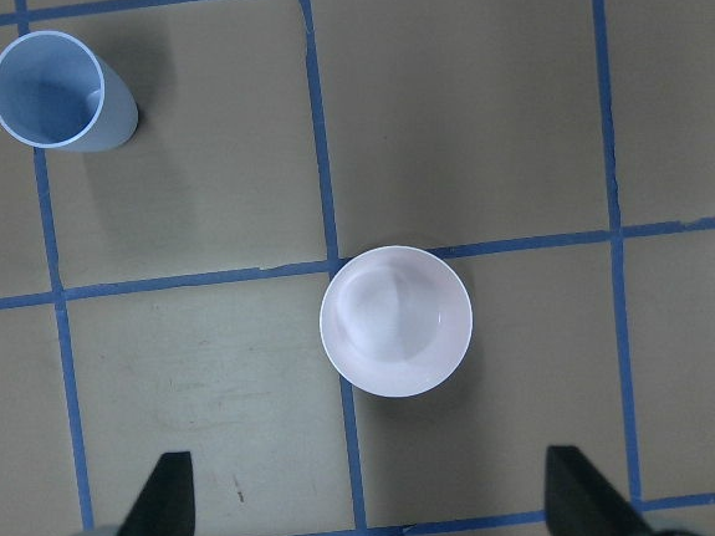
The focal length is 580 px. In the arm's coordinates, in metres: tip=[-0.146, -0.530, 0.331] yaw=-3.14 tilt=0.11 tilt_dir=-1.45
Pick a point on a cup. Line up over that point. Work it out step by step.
Cup: at (59, 97)
Where the gripper would land: (343, 319)
Offset right in the image ≈ -0.225 m
Offset up in the image ≈ 0.185 m
Image right, in the arm's axes = (cos(yaw), sin(yaw)) = (cos(-3.14), sin(-3.14)) = (-1.000, -0.002)
Image up, in the arm's axes = (-sin(yaw), cos(yaw)) = (0.002, -1.000)
Move = offset right × image right + offset up × image up = -0.225 × (-1.000, -0.002) + 0.185 × (0.002, -1.000) = (0.225, -0.185) m
Goal = tip + move = (-0.146, -0.530) + (0.225, -0.185) = (0.079, -0.715) m
Length of the move = √(0.225² + (-0.185)²) = 0.291 m
Already lined up (within 0.02 m)? 0.291 ≥ 0.02, so no
